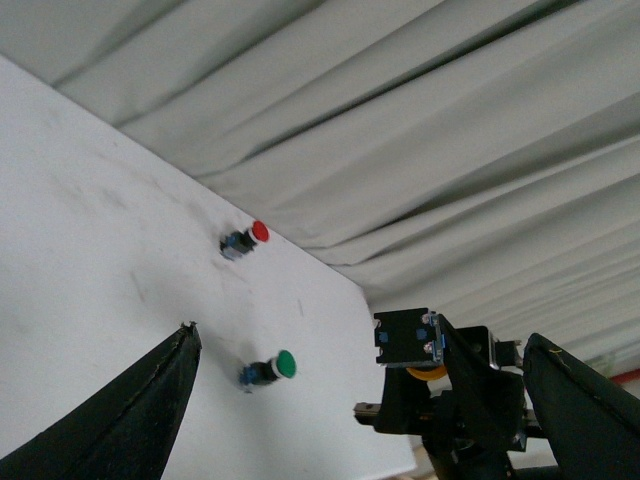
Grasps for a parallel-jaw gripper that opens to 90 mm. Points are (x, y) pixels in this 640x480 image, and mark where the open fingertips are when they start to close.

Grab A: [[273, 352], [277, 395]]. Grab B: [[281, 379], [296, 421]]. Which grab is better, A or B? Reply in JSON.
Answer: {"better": "A", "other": "finger_hits_object"}

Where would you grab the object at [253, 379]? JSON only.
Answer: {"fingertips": [[263, 350], [277, 392]]}

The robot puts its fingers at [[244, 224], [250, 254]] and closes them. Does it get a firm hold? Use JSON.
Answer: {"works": true}

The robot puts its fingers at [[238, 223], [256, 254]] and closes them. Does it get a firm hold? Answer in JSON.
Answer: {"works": true}

